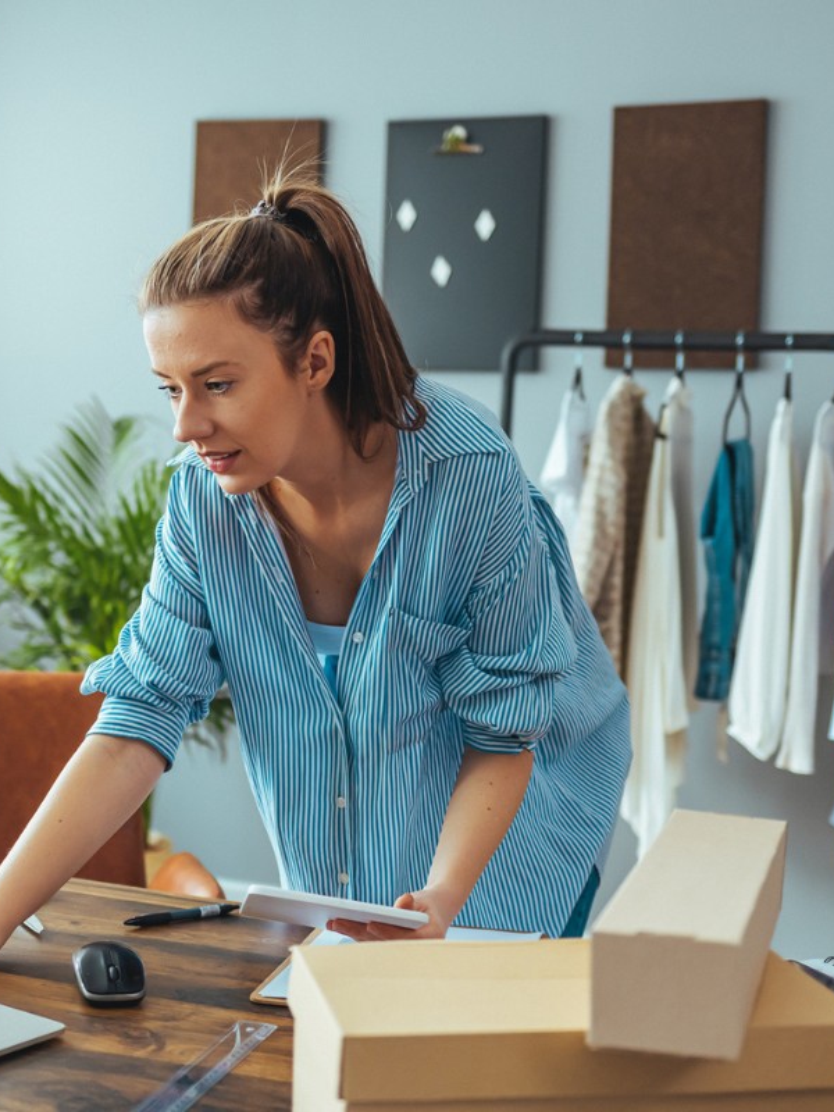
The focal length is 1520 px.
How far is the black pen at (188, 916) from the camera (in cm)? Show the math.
Edges: (123, 924), (240, 907)
Actual size across the line of sight ≈ 12.0 cm
Size in pixels = √((240 - 123)² + (924 - 907)²) = 118 px
Depth = focal length · actual size / size in pixels = 1520 · 12.0 / 118 = 154.6 cm
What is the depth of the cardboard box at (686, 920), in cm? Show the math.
Edges: (686, 810), (686, 1056)
Actual size across the line of sight ≈ 13.8 cm
Size in pixels = 1056 - 810 = 246 px
Depth = focal length · actual size / size in pixels = 1520 · 13.8 / 246 = 85.3 cm
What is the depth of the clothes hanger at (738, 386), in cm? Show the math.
Edges: (736, 334), (735, 442)
Actual size across the line of sight ≈ 24.4 cm
Size in pixels = √((736 - 735)² + (442 - 334)²) = 108 px
Depth = focal length · actual size / size in pixels = 1520 · 24.4 / 108 = 343.4 cm
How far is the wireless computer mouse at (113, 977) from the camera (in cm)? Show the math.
Edges: (73, 972), (145, 972)
Actual size across the line of sight ≈ 6.2 cm
Size in pixels = 145 - 73 = 72 px
Depth = focal length · actual size / size in pixels = 1520 · 6.2 / 72 = 130.9 cm
